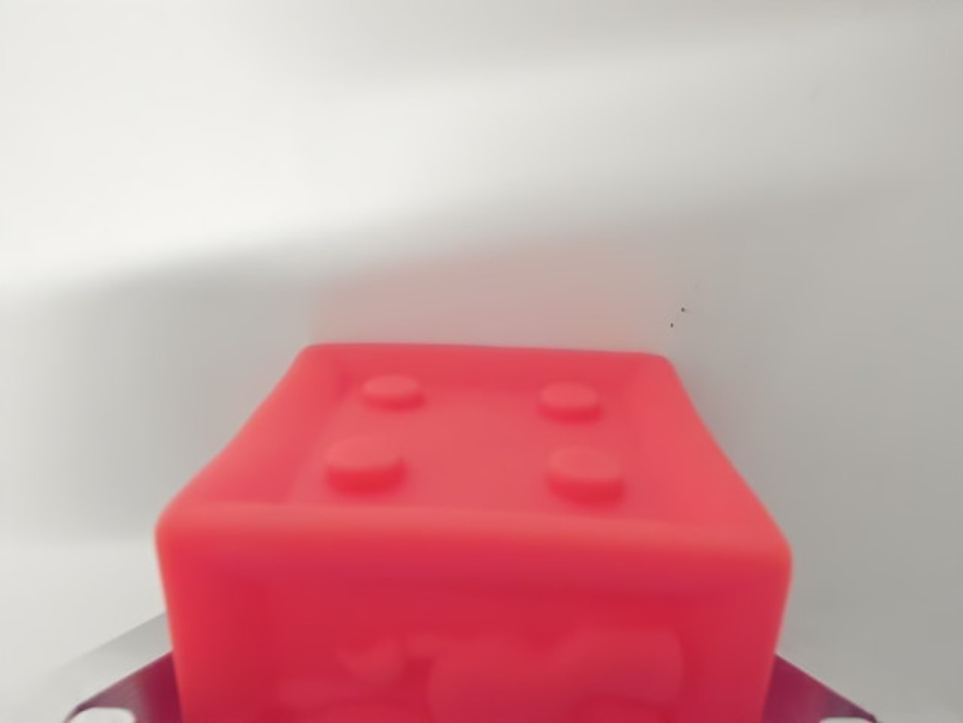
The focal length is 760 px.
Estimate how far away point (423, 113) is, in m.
0.104
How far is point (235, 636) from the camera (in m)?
0.068
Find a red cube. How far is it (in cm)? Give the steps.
Position in the image: (440, 533)
Edges: (158, 533), (780, 533)
Apparent size = 780 − 158 = 622 px
Physical size ≈ 5.3 cm
Depth = focal length × physical size / apparent size = 760 × 5.3 / 622 = 6.5 cm
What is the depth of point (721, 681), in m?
0.070
